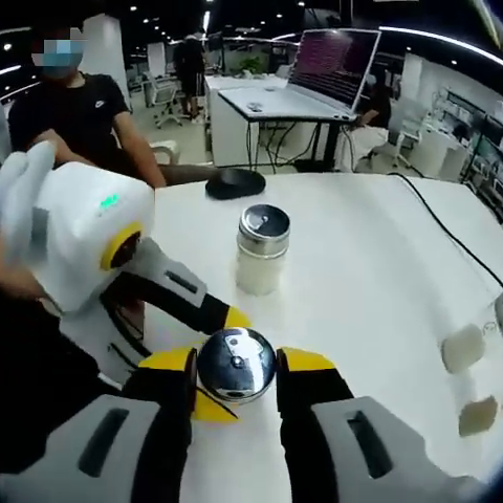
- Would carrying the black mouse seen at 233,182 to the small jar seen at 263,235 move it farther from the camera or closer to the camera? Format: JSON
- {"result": "closer"}
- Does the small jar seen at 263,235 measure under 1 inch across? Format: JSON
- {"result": false}
